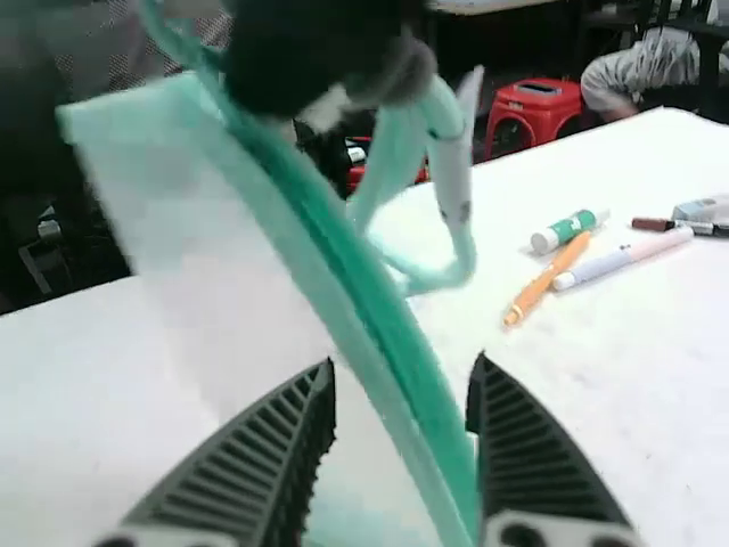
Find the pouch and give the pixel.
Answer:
[229,262]

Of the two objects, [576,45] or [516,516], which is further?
[576,45]

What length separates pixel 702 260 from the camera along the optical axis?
40.3 centimetres

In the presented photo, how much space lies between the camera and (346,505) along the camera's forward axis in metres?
0.269

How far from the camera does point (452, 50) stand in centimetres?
258.1

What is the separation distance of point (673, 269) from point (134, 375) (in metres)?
0.410

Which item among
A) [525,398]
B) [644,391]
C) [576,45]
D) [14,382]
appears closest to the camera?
[525,398]

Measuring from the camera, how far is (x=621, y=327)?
352mm

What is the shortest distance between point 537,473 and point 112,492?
280 millimetres

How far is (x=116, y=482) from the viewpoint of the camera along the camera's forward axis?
0.298 m

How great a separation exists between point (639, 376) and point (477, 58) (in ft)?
8.758

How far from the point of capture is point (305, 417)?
0.348 ft

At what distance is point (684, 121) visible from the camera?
0.630 meters

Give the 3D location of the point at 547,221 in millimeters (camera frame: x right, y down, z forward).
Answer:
(168, -49, 476)

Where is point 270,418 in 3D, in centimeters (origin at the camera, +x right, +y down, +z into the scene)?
(-1.9, 2.9, 10.4)

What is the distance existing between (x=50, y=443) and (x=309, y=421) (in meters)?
0.301

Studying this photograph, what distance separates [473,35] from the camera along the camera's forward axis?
258.6cm
